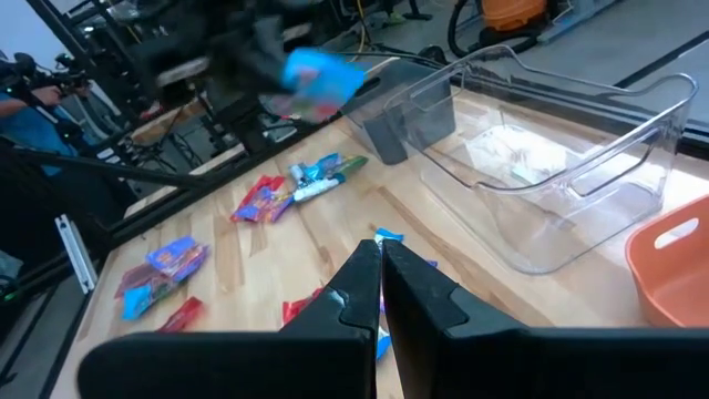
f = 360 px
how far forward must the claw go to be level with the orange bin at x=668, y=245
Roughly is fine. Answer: around 12 cm
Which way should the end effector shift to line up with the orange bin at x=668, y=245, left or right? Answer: right
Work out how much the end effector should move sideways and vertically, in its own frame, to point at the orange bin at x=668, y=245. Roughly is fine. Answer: right: 20 cm; down: 6 cm
